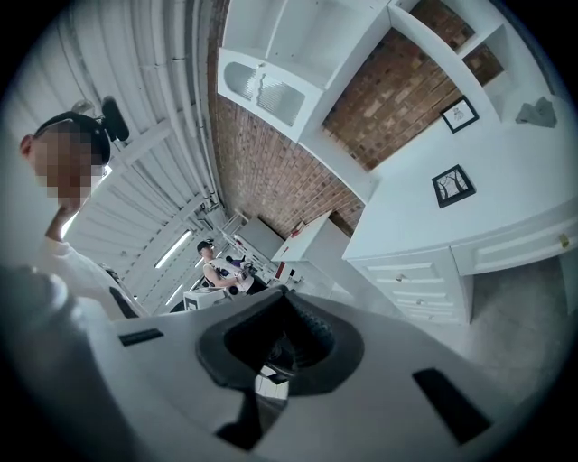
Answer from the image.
Measured from the camera, the spot at pixel [263, 185] is 1.8 metres away.
Looking through the camera, the spot at pixel [253, 179] is about 1.8 metres away.
The estimated depth of the spot at pixel [357, 239] from the camera is 0.6 metres.
In this photo, of the spot at pixel [235, 313] and the spot at pixel [187, 201], the one closer to the camera is the spot at pixel [235, 313].
distance from the spot at pixel [187, 201] to the spot at pixel [229, 214] is roughly 1.4 metres
